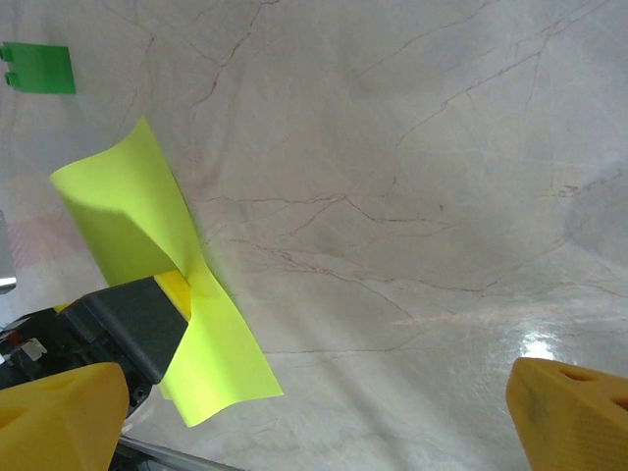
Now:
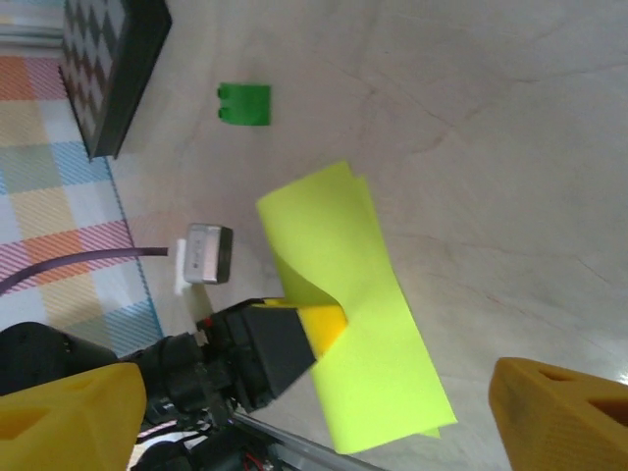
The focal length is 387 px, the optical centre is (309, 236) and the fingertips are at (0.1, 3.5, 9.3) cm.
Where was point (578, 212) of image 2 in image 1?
[337, 145]
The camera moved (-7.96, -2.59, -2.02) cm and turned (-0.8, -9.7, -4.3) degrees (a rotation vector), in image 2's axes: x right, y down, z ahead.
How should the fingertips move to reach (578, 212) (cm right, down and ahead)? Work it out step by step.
Match in image 1: (337, 145)
Lens distortion: small
With the camera's turn undone = (337, 145) rotated by (0.8, 9.7, 4.3) degrees = (412, 142)
Shift in x = 412 - 578 = -166 px
Pixels from centre = 412 - 309 = 103 px
Depth = (focal length * move right - pixels from centre * move ahead) / shift = (387 * (-7.96) - 103 * (-2.02)) / (-166) = (-3080.52 - (-208.06)) / (-166) = -2872.46 / (-166) = 17.3 cm
Right of the camera ~ 12.2 cm
Down from the camera ~ -1.1 cm
From the fingertips = (right, down, depth) - fingertips = (12.2, -1.1, 17.3) - (0.1, 3.5, 9.3) = (12.1, -4.6, 8.0) cm
Would closing now pinch that exact spot? no
